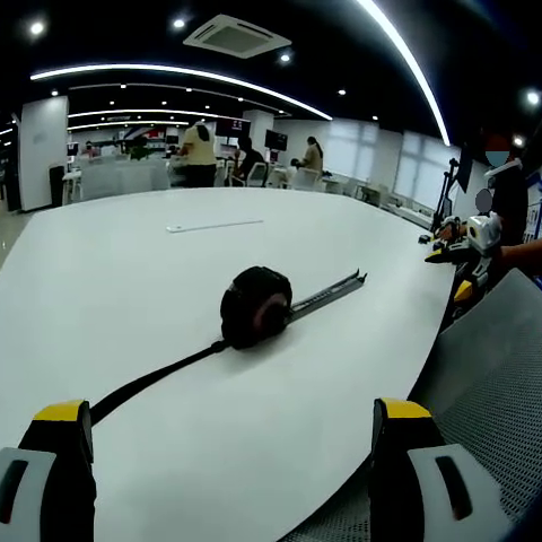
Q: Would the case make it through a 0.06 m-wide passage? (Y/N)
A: N
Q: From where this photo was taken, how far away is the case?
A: 0.242 m, roughly.
